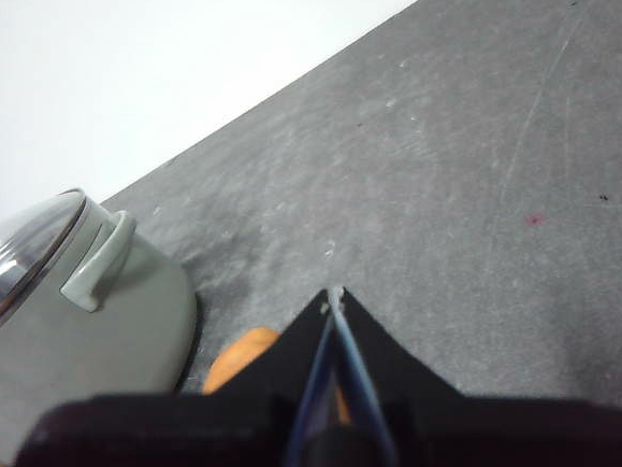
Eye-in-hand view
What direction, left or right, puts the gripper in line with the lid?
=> Left
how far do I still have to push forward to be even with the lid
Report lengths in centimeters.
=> 27.6 centimetres
